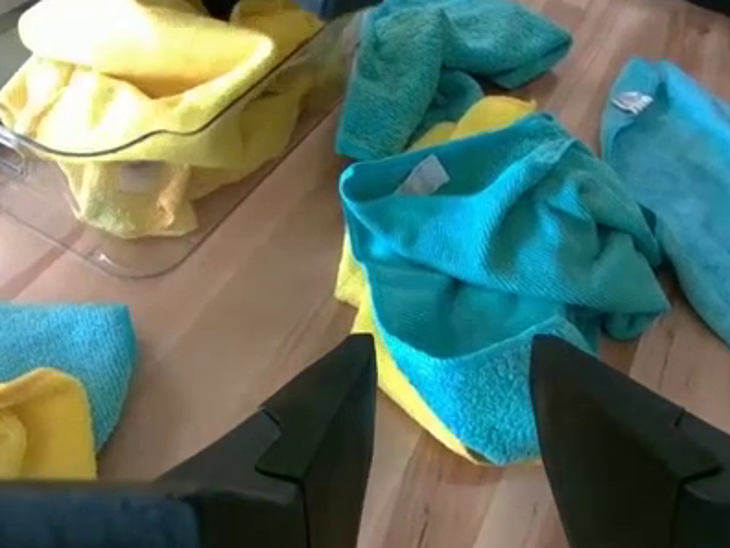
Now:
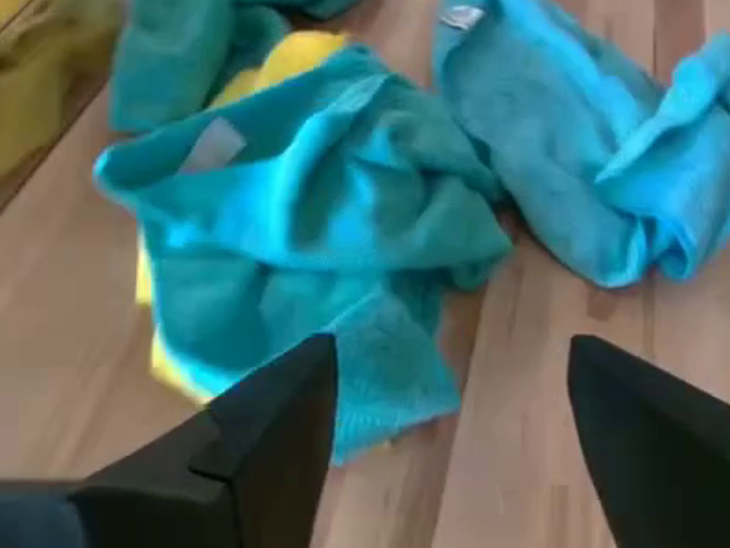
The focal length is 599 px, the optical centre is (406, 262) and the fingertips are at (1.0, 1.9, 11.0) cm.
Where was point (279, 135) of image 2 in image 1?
[476, 176]
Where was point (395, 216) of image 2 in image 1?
[575, 259]
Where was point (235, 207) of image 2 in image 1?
[435, 229]
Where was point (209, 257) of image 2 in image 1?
[409, 267]
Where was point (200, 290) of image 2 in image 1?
[404, 292]
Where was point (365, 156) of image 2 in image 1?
[555, 203]
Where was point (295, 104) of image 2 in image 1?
[490, 153]
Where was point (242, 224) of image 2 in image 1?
[440, 243]
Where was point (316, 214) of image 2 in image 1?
[506, 245]
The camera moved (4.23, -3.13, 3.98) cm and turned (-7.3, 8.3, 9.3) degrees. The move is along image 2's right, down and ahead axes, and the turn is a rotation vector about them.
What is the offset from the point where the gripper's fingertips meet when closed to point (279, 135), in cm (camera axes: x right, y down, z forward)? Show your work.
Same point in image 1: (476, 176)
Lens distortion: small
With the camera's turn undone = (476, 176) rotated by (7.3, -8.3, -9.3) degrees = (368, 94)
Shift in x = 368 - 279 = 89 px
Pixels from centre = 368 - 406 = -38 px
Depth = (focal length * move right - pixels from centre * move ahead) / shift = (599 * 4.23 - (-38) * 3.98) / 89 = (2533.77 - (-151.24)) / 89 = 2685.01 / 89 = 30.2 cm
Right of the camera = (x - centre x) * depth / focal length = (279 - 406) * 30.2 / 599 = -6.4 cm
Down from the camera = (y - centre y) * depth / focal length = (135 - 262) * 30.2 / 599 = -6.4 cm
Offset = (right, down, depth) - fingertips = (-6.4, -6.4, 30.2) - (1.0, 1.9, 11.0) = (-7.4, -8.3, 19.2) cm
Between the fingers? no
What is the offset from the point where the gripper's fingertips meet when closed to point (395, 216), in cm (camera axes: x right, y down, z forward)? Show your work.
Same point in image 1: (575, 259)
Lens distortion: small
With the camera's turn undone = (575, 259) rotated by (7.3, -8.3, -9.3) degrees = (477, 164)
Shift in x = 477 - 395 = 82 px
Pixels from centre = 477 - 406 = 71 px
Depth = (focal length * move right - pixels from centre * move ahead) / shift = (599 * 4.23 - 71 * 3.98) / 82 = (2533.77 - 282.58) / 82 = 2251.19 / 82 = 27.5 cm
Right of the camera = (x - centre x) * depth / focal length = (395 - 406) * 27.5 / 599 = -0.5 cm
Down from the camera = (y - centre y) * depth / focal length = (216 - 262) * 27.5 / 599 = -2.1 cm
Offset = (right, down, depth) - fingertips = (-0.5, -2.1, 27.5) - (1.0, 1.9, 11.0) = (-1.5, -4.0, 16.5) cm
Between the fingers? no
